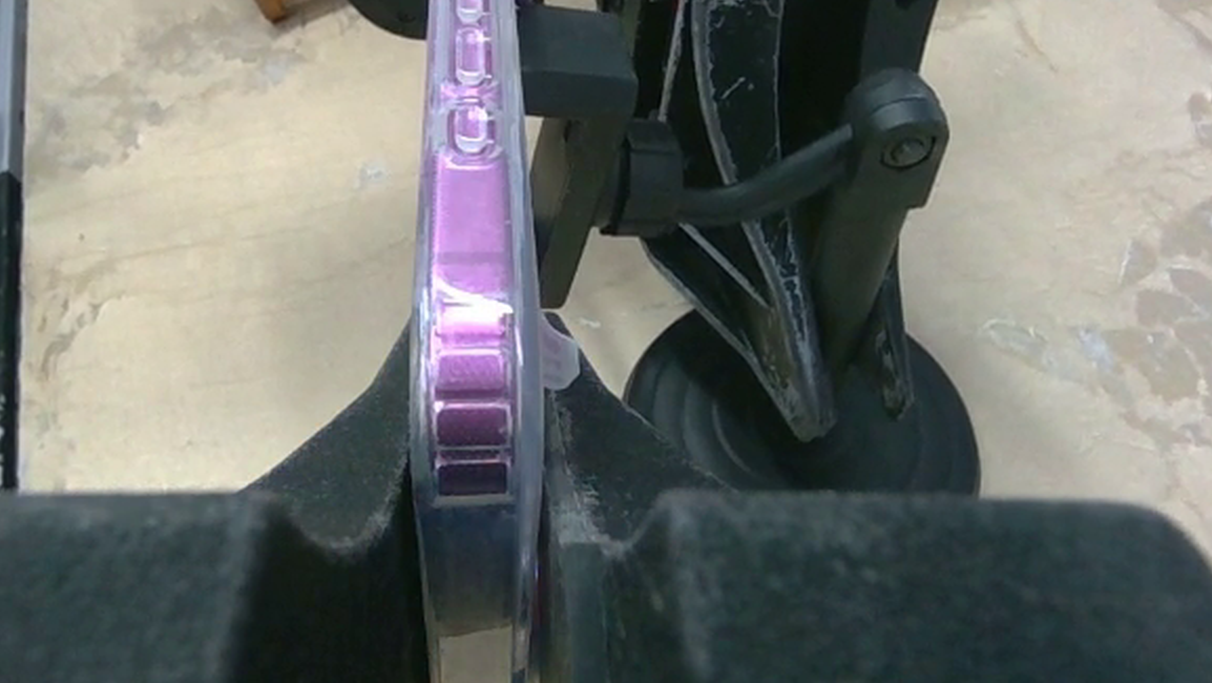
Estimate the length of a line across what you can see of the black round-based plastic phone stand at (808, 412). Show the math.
Real size ≈ 11.0 cm
Edge pixels: (626, 389), (972, 433)
Size in pixels = √((972 − 626)² + (433 − 389)²) = 349 px
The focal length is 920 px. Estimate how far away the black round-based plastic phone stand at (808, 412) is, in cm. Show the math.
Depth = focal length × real size ÷ size in pixels = 920 × 11.0 ÷ 349 = 29.0 cm
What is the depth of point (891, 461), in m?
0.278
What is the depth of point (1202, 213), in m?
0.325
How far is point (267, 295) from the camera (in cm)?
40.3
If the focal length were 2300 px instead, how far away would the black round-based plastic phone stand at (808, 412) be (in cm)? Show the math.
Depth = focal length × real size ÷ size in pixels = 2300 × 11.0 ÷ 349 = 72.5 cm
